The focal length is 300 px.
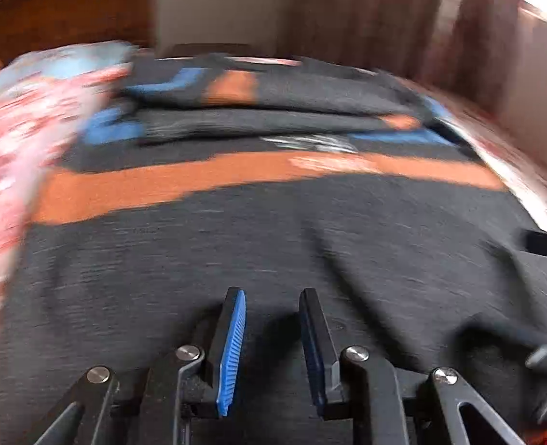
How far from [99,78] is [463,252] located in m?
0.496

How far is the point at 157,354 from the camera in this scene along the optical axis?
11.0 cm

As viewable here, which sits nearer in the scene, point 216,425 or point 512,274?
point 216,425

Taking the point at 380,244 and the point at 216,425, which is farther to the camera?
the point at 380,244

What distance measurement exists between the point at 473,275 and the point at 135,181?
0.774 feet

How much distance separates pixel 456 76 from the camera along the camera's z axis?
62.3cm

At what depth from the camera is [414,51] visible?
23.74 inches

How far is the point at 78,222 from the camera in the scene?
0.500 feet

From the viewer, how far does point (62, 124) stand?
24.8 cm

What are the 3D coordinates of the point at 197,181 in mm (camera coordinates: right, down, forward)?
(-51, -27, 192)

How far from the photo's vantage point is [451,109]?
1.561 ft

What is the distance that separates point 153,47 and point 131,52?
26.0 cm

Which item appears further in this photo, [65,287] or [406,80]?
[406,80]

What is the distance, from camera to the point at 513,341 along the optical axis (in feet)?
0.344

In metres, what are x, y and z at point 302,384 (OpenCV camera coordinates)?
(0.012, 0.067, 0.110)

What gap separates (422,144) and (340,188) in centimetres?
15.6

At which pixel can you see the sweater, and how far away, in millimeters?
(278, 248), 160 millimeters

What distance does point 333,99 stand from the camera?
0.959 feet
